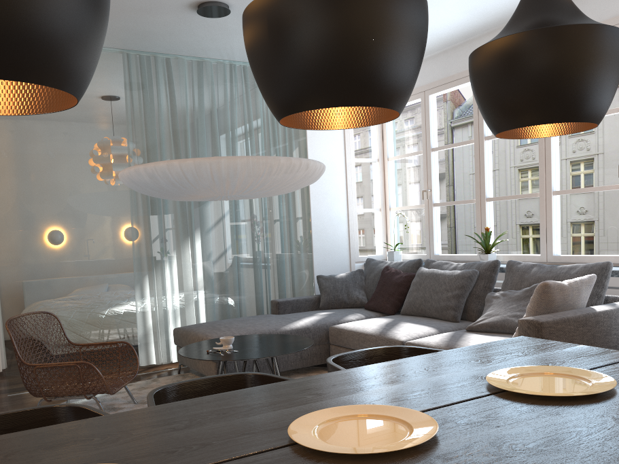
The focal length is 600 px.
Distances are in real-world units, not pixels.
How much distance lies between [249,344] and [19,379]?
7.23 feet

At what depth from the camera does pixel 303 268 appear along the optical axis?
19.9 feet

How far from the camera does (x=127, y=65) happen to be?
17.2 ft

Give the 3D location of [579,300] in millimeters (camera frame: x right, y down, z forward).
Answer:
(1540, 390, 3395)

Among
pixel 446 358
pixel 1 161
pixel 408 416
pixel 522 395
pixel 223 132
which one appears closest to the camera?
pixel 408 416

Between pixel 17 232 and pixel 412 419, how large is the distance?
4.22m

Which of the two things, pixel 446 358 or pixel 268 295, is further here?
pixel 268 295

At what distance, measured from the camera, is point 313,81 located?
124 centimetres

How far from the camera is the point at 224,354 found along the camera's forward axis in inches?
138

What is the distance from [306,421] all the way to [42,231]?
13.3 ft

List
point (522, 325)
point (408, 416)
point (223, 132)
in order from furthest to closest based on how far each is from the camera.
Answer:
point (223, 132) → point (522, 325) → point (408, 416)

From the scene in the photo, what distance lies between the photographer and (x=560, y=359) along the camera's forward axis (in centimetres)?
205

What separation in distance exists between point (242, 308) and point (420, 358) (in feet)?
12.1

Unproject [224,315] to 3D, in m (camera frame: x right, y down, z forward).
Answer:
(-0.80, 0.79, 5.61)

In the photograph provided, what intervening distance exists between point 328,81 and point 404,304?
3906 millimetres

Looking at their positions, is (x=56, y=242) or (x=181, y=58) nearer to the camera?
(x=56, y=242)

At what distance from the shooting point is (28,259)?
189 inches

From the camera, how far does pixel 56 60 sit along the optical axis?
97cm

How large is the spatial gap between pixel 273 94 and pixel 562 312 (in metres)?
2.52

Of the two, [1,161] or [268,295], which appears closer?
[1,161]

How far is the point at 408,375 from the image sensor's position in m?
1.93

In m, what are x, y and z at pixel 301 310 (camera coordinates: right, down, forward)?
(-0.08, 0.73, 5.61)

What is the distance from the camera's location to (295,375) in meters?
4.81
